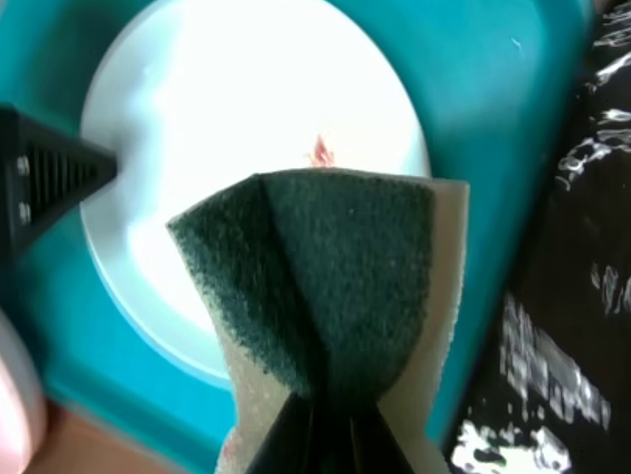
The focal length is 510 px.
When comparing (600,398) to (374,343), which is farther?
(600,398)

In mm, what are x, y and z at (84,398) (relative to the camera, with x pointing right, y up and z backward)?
(-149, -104, -331)

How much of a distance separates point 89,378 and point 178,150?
0.171 metres

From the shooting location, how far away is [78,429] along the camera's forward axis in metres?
0.351

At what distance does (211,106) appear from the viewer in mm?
253

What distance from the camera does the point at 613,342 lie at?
0.197 metres

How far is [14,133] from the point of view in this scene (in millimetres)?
198

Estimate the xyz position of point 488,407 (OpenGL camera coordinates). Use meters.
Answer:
(0.077, -0.076, -0.223)

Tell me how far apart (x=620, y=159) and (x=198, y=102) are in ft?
0.627

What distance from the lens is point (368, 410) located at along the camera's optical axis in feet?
0.268

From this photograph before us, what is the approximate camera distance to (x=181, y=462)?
0.303 m

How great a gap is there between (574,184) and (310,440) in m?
0.164

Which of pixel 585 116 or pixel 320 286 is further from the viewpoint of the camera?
pixel 585 116

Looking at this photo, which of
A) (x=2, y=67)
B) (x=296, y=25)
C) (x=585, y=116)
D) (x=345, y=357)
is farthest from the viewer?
(x=2, y=67)

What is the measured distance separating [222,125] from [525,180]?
145 mm

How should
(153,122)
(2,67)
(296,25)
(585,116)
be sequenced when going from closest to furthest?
(585,116), (296,25), (153,122), (2,67)

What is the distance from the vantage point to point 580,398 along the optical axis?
0.676 ft

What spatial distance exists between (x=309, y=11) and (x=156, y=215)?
0.446 ft

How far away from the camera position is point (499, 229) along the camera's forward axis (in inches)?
8.12

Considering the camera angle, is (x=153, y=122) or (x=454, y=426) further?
(x=153, y=122)

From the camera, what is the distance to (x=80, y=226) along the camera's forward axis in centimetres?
31.1

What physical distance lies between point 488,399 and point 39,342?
294 millimetres

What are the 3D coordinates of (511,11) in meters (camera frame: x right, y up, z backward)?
(0.076, 0.087, -0.192)
